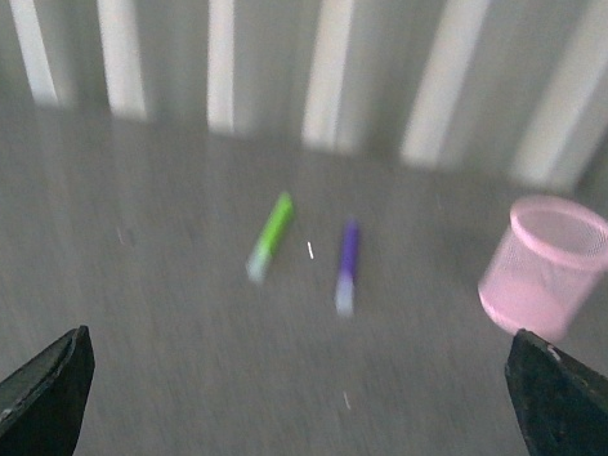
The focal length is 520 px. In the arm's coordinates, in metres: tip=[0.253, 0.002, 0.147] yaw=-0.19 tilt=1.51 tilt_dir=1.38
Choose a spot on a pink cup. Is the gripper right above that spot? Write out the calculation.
Pink cup: at (530, 289)
Going straight down, the gripper lands: below the picture
Error right in the picture: about 0.248 m
Error up in the picture: about 0.272 m
Picture right, in the arm's axes = (cos(yaw), sin(yaw)) = (cos(-0.19), sin(-0.19)) = (0.982, -0.189)
Picture up, in the arm's axes = (-sin(yaw), cos(yaw)) = (0.189, 0.982)
Move = error right * picture right + error up * picture up = 0.248 * (0.982, -0.189) + 0.272 * (0.189, 0.982) = (0.295, 0.220) m
Goal = tip + move = (0.253, 0.002) + (0.295, 0.220) = (0.548, 0.222) m
Distance to move = sqrt(0.295^2 + 0.220^2) = 0.368 m
Lined up (within 0.02 m)? 0.368 >= 0.02, so no
